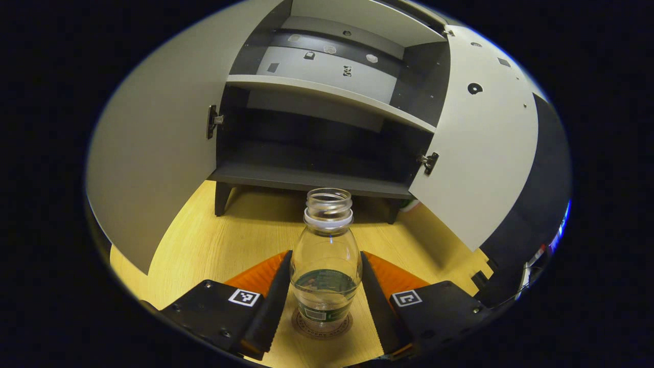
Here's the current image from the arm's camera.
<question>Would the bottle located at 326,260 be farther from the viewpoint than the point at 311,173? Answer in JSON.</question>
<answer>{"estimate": false}</answer>
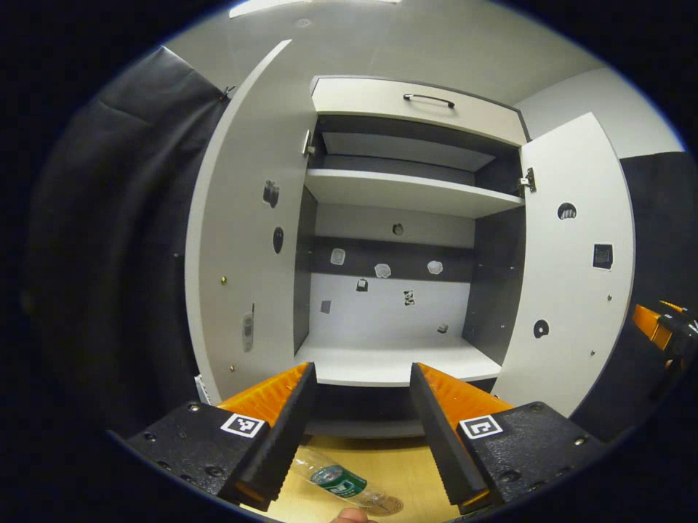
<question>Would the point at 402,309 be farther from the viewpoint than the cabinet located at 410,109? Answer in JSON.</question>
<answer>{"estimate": true}</answer>
